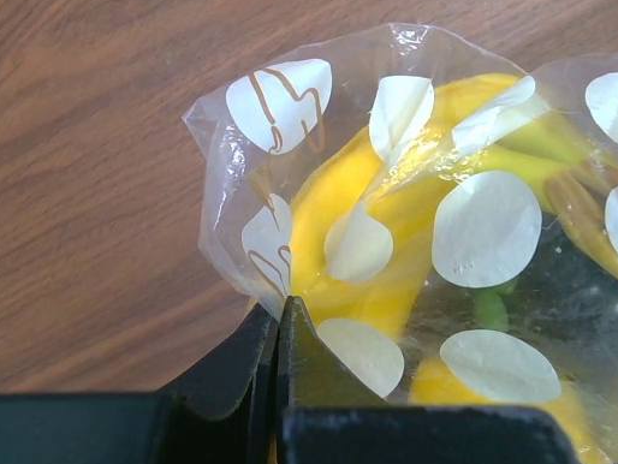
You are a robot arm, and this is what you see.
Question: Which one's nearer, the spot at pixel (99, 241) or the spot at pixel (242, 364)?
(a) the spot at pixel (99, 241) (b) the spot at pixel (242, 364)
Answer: (b)

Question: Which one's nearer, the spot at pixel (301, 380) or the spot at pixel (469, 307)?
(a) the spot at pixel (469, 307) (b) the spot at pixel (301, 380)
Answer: (b)

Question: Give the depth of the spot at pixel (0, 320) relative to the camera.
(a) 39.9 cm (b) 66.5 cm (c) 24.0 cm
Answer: (c)

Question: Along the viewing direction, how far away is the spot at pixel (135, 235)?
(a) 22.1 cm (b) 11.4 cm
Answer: (a)

